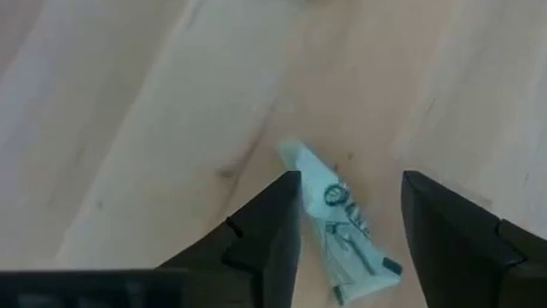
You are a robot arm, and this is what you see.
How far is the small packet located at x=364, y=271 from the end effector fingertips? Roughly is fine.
roughly 3 centimeters
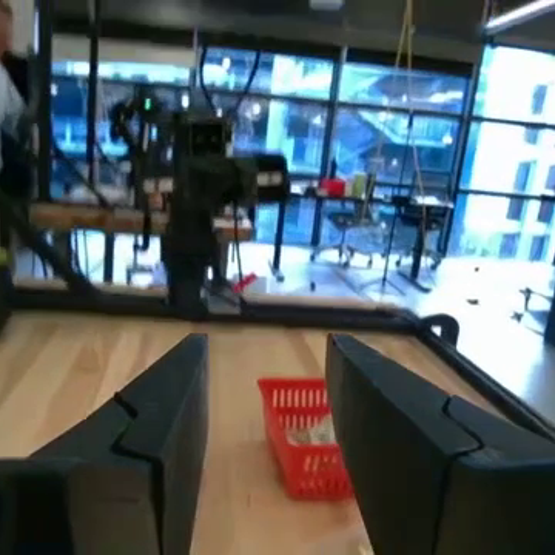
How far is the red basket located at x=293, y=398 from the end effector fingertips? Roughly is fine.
roughly 38 centimeters
